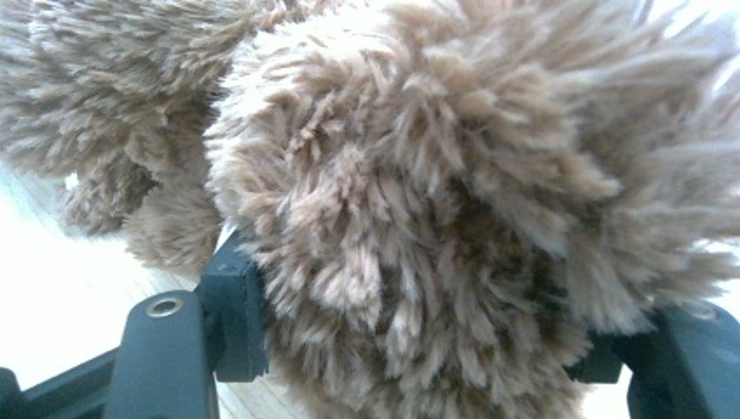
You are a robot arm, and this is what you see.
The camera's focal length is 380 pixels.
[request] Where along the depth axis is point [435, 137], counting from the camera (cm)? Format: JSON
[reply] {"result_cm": 6}
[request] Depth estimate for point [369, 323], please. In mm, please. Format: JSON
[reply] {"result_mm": 68}
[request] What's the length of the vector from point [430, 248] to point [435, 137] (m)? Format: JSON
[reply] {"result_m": 0.02}
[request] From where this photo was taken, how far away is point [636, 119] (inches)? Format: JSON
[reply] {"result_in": 2}
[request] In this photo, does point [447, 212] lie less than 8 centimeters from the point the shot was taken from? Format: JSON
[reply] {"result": true}
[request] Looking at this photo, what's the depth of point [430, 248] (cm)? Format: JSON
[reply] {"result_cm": 7}
